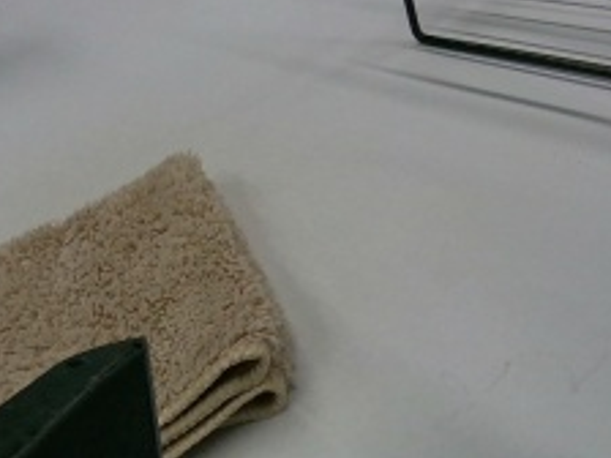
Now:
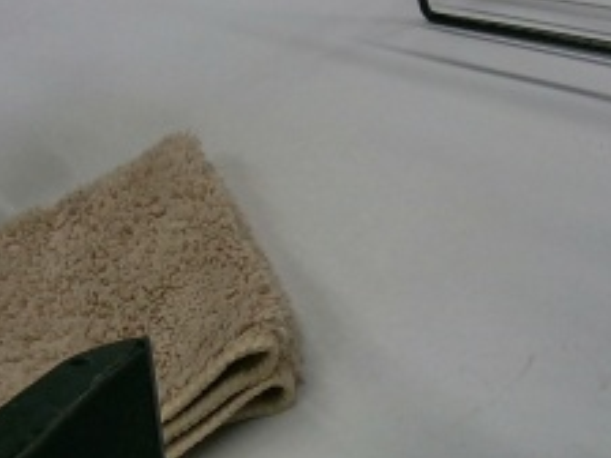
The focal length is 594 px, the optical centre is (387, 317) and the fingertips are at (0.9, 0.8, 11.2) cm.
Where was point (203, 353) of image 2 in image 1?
[200, 361]
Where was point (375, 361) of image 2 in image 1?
[362, 367]
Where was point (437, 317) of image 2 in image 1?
[421, 326]
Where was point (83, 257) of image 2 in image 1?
[90, 271]
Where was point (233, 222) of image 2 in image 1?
[230, 237]
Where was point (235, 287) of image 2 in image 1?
[231, 299]
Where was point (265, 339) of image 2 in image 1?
[257, 347]
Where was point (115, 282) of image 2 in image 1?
[120, 294]
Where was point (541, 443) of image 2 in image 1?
[516, 444]
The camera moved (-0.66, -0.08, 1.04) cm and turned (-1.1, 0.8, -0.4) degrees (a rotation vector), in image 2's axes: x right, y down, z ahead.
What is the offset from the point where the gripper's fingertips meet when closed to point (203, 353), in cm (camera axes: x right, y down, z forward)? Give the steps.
In image 1: (200, 361)
Lens distortion: small
With the camera's turn undone = (200, 361) rotated by (1.1, -0.8, 0.4) degrees = (191, 348)
Disparity in x = 191 - 203 = -12 px
Pixels from centre = 191 - 387 = -196 px
Depth = (focal length · move right - pixels from centre · move ahead) / disparity = (594 · (-0.66) - (-196) · 1.04) / (-12) = (-392.04 - (-203.84)) / (-12) = -188.2 / (-12) = 15.7 cm
Right of the camera = (x - centre x) · depth / focal length = (203 - 387) · 15.7 / 594 = -4.9 cm
Down from the camera = (y - centre y) · depth / focal length = (353 - 317) · 15.7 / 594 = 1.0 cm
Offset = (right, down, depth) - fingertips = (-4.9, 1.0, 15.7) - (0.9, 0.8, 11.2) = (-5.8, 0.2, 4.5) cm
Would closing now pinch that exact spot? no
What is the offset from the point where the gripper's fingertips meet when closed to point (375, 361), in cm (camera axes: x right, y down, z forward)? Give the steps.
In image 1: (362, 367)
Lens distortion: small
With the camera's turn undone = (362, 367) rotated by (1.1, -0.8, 0.4) degrees = (353, 355)
Disparity in x = 353 - 375 = -22 px
Pixels from centre = 353 - 387 = -34 px
Depth = (focal length · move right - pixels from centre · move ahead) / disparity = (594 · (-0.66) - (-34) · 1.04) / (-22) = (-392.04 - (-35.36)) / (-22) = -356.68 / (-22) = 16.2 cm
Right of the camera = (x - centre x) · depth / focal length = (375 - 387) · 16.2 / 594 = -0.3 cm
Down from the camera = (y - centre y) · depth / focal length = (361 - 317) · 16.2 / 594 = 1.2 cm
Offset = (right, down, depth) - fingertips = (-0.3, 1.2, 16.2) - (0.9, 0.8, 11.2) = (-1.2, 0.4, 5.0) cm
Would closing now pinch that exact spot? no
